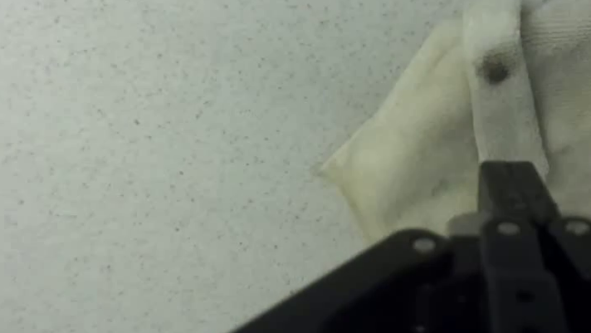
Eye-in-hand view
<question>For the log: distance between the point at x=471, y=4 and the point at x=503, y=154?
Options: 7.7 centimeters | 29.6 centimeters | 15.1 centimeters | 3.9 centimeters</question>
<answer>7.7 centimeters</answer>
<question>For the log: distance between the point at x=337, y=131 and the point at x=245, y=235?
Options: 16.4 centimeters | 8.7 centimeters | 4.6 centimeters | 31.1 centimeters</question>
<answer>8.7 centimeters</answer>
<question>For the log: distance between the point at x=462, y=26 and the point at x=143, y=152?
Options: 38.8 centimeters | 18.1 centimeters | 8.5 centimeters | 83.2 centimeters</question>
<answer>18.1 centimeters</answer>
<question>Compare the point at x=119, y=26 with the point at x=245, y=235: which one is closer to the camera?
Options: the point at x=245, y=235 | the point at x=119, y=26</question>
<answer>the point at x=119, y=26</answer>
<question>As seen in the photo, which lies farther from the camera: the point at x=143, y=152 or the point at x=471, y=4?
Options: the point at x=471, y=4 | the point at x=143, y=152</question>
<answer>the point at x=143, y=152</answer>
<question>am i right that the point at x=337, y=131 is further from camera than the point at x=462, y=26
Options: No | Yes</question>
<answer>Yes</answer>
